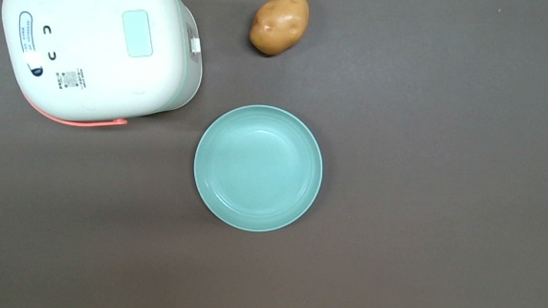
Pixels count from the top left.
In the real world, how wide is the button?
0.025 m
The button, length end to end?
0.044 m
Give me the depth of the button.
0.374 m
